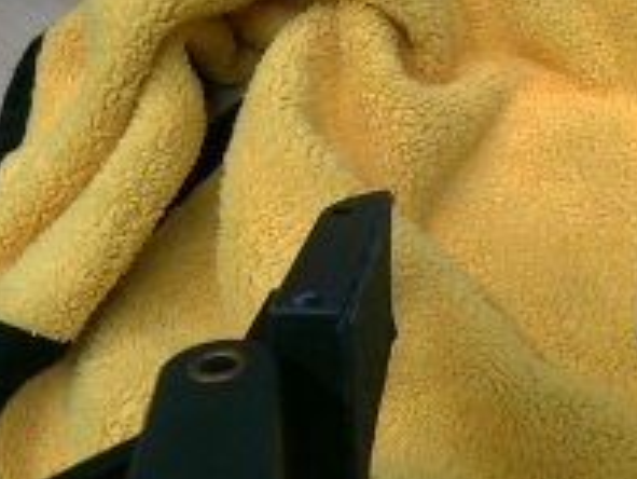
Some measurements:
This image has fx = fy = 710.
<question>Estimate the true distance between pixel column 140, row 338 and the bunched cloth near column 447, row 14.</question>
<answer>Around 11.0 cm</answer>
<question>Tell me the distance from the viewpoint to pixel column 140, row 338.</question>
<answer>Around 16.9 cm</answer>
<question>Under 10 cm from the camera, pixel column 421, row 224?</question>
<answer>No</answer>
